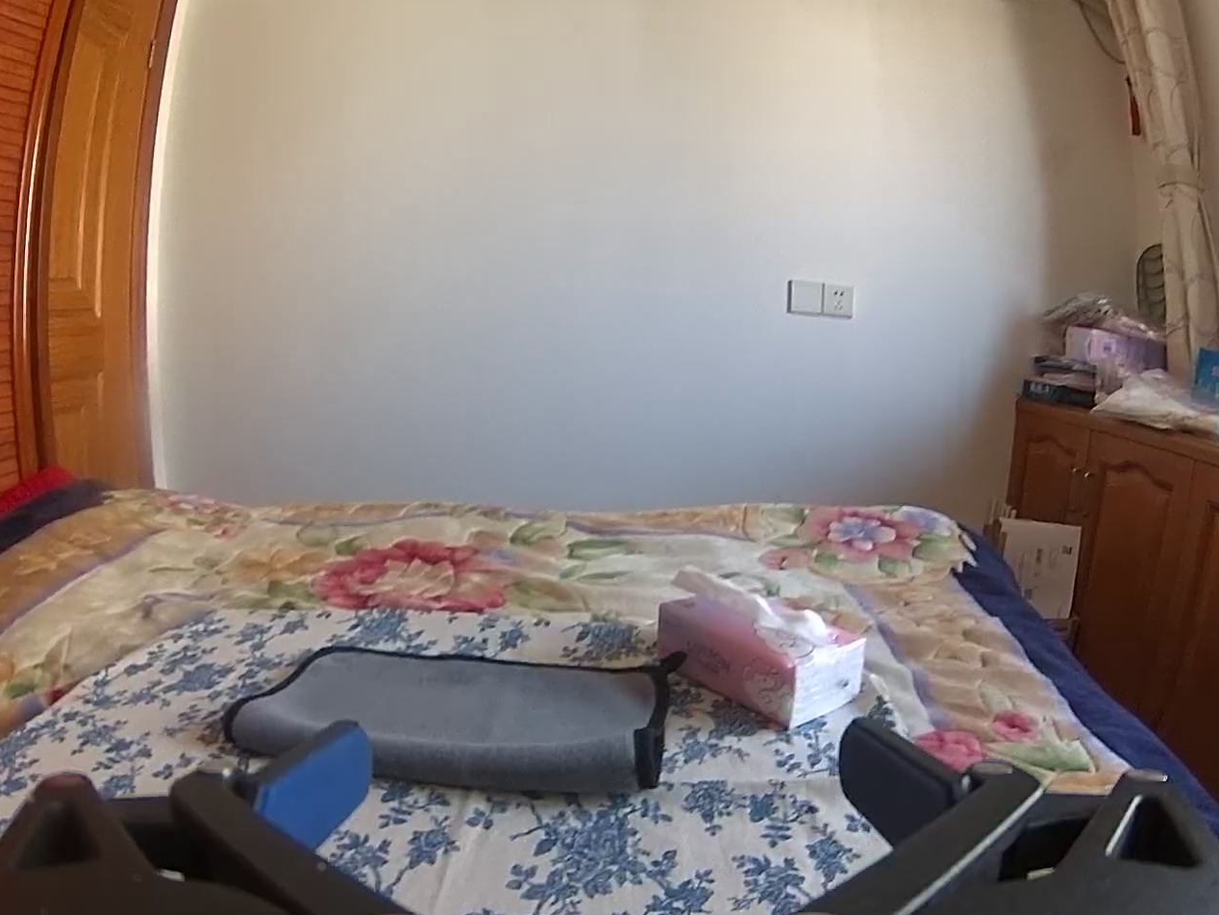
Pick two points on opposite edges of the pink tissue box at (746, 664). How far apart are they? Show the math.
Real size ≈ 16.7 cm
Edges: (658, 644), (860, 690)
Apparent size = √((860 − 658)² + (690 − 644)²) = 207 px
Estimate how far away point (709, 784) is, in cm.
40.9
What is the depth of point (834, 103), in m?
1.45
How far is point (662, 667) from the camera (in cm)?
54.7
